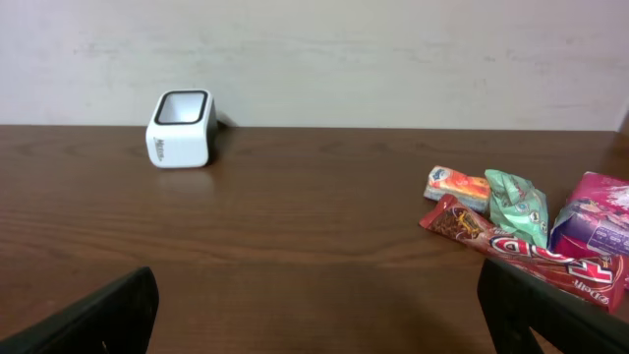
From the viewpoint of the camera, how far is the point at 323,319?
269 mm

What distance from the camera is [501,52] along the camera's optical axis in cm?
54.5

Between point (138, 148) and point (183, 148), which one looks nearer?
point (183, 148)

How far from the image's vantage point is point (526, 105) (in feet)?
1.937

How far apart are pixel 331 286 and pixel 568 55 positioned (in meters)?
0.581

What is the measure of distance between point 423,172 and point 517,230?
0.561 feet

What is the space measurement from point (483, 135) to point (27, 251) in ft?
2.264

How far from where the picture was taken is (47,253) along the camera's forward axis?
0.337 metres

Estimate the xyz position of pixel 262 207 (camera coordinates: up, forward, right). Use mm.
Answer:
(-41, 403, -61)

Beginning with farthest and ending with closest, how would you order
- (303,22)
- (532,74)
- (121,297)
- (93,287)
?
(532,74)
(303,22)
(93,287)
(121,297)

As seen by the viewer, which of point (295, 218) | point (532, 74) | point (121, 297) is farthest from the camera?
point (532, 74)

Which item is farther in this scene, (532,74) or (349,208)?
(532,74)

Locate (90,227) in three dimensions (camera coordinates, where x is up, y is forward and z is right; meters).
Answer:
(-0.061, 0.373, -0.260)

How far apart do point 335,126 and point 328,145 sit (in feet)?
0.262

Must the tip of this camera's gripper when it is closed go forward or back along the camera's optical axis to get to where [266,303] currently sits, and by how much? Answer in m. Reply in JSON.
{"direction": "forward", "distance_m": 0.188}

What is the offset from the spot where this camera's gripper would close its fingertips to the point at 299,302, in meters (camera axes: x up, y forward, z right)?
(-0.078, 0.189, -0.011)

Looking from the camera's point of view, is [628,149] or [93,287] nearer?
[93,287]

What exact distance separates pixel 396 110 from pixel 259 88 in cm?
25.8

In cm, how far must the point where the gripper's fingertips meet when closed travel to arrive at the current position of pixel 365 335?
19.2

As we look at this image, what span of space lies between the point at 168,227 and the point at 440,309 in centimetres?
30.1

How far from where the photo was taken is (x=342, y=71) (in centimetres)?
56.6

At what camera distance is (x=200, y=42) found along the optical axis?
21.37 inches

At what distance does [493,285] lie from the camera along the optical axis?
0.286 ft

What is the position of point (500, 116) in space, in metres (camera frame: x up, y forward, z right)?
(0.112, 0.602, 0.359)

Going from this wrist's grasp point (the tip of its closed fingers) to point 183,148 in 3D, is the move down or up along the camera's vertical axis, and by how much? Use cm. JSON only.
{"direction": "up", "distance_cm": 7.4}

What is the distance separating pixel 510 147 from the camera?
544 mm

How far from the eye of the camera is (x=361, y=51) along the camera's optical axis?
21.56 inches
